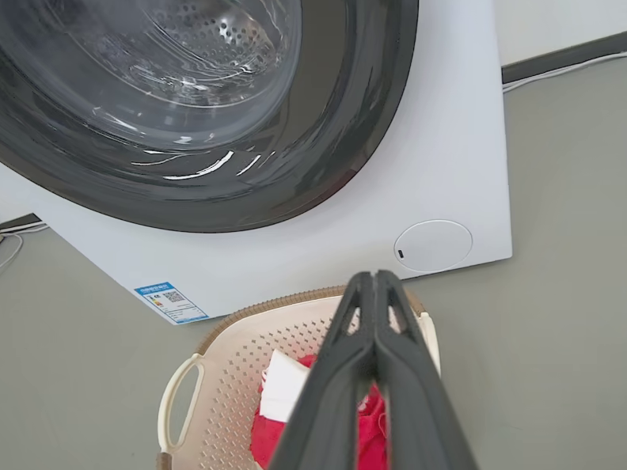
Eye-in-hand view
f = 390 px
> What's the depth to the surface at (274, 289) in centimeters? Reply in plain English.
The depth is 62.1 centimeters.
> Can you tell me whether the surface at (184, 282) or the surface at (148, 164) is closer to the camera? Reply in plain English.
That would be the surface at (148, 164).
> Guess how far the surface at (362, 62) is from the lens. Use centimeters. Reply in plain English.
Approximately 32.1 centimeters.
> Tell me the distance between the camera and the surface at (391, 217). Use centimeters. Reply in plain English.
It's 48.9 centimeters away.
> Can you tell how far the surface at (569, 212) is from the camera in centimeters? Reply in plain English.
Its depth is about 57.4 centimeters.
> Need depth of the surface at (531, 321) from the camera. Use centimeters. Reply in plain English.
The camera is 49.3 centimeters from the surface at (531, 321).
